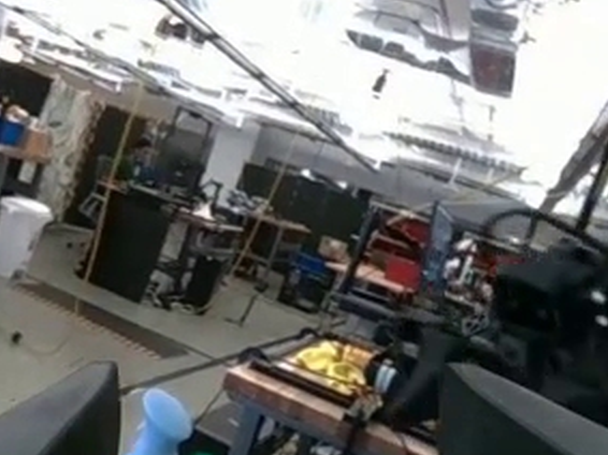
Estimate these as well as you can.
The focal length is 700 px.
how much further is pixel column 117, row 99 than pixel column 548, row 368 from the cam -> 5.32 metres
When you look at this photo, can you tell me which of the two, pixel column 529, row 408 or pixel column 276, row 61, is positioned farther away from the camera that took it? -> Pixel column 276, row 61
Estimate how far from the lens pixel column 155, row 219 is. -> 5.67 metres
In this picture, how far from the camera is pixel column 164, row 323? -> 5.45 metres
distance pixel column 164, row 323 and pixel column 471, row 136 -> 2.78 metres
